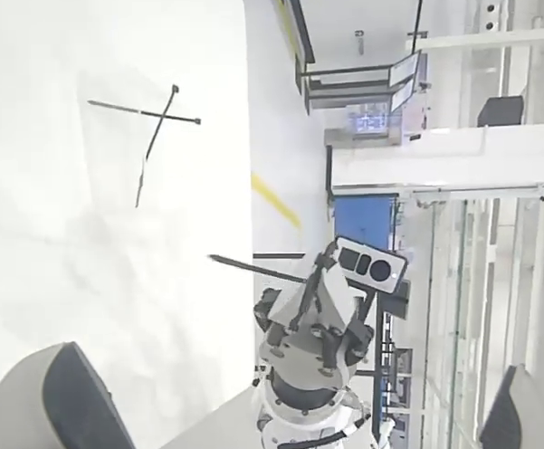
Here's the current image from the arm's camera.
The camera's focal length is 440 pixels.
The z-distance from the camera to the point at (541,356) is 433 centimetres.
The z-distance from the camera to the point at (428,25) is 498 centimetres.
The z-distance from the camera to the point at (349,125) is 396 centimetres.
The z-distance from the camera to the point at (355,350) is 26 centimetres.
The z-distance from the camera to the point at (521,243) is 461 centimetres.
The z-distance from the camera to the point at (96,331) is 30 centimetres.
